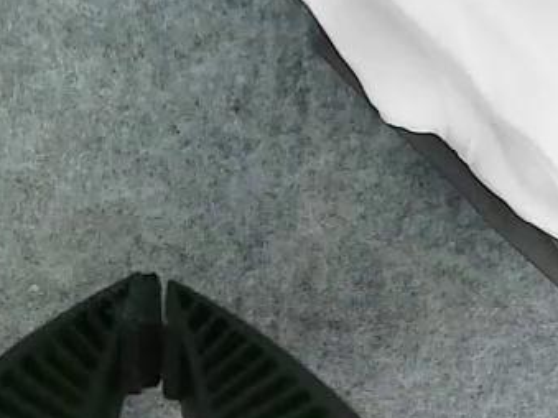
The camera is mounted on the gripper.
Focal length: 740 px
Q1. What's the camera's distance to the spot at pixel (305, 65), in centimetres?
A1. 22.3 cm

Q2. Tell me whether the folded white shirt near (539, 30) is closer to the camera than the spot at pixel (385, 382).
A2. Yes

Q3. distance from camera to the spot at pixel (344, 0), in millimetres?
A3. 182 mm

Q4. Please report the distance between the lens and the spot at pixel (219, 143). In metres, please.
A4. 0.229 m

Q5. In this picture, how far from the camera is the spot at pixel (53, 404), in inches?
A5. 3.8 in

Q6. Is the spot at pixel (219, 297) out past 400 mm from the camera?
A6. No

